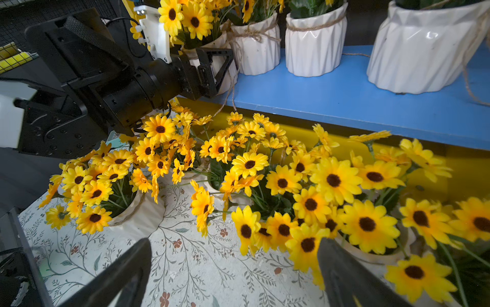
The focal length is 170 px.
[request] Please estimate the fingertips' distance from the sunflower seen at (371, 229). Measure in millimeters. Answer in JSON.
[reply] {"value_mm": 127}
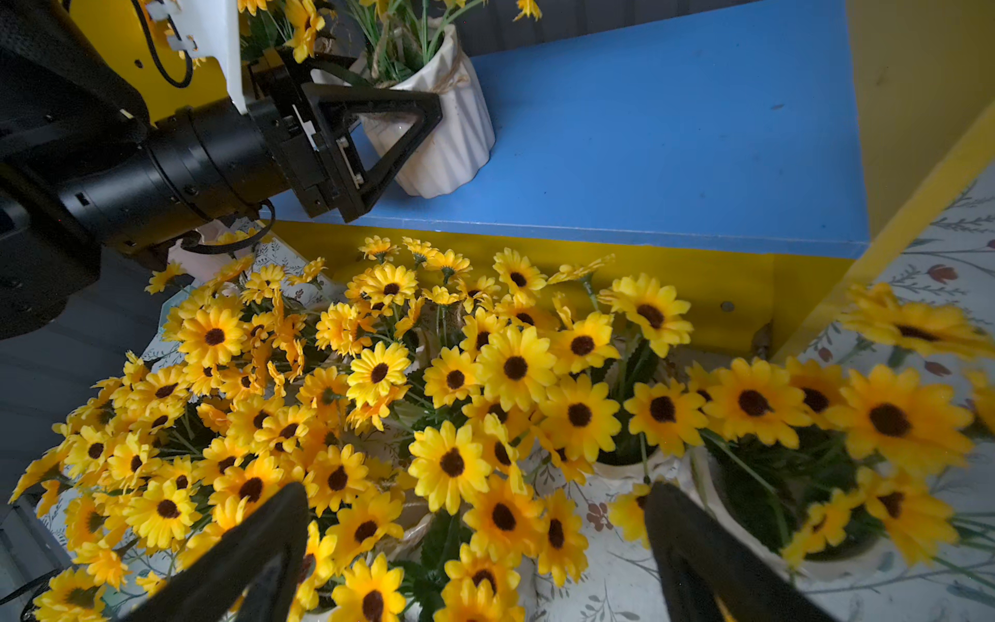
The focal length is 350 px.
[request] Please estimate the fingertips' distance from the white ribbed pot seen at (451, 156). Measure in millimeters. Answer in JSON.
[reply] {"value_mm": 225}
